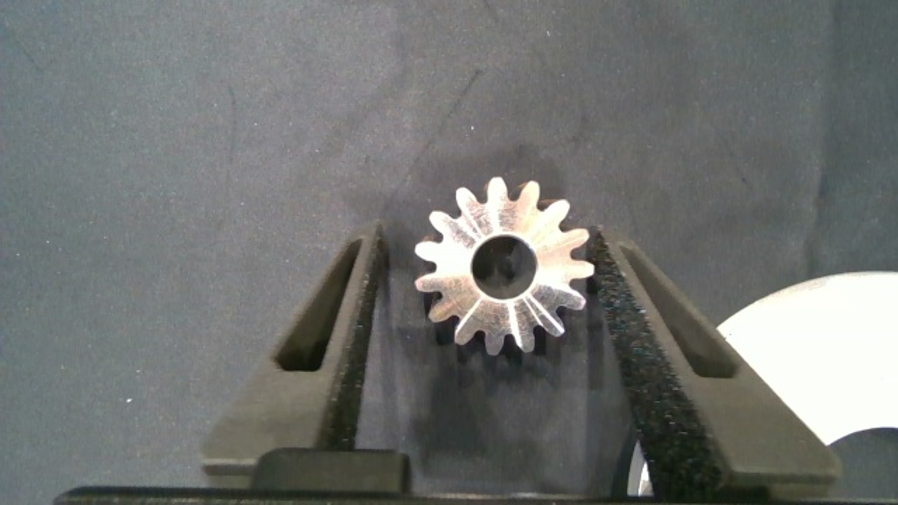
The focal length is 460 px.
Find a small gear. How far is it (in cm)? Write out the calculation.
Location: (507, 271)
Edges: (437, 265), (592, 265)
Span in the image = 592 − 437 = 155 px
Physical span ≈ 3.9 cm
Distance = focal length × physical span ÷ span in the image = 460 × 3.9 ÷ 155 = 11.6 cm
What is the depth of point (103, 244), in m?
0.134
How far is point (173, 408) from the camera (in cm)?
13.9
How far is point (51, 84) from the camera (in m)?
0.130
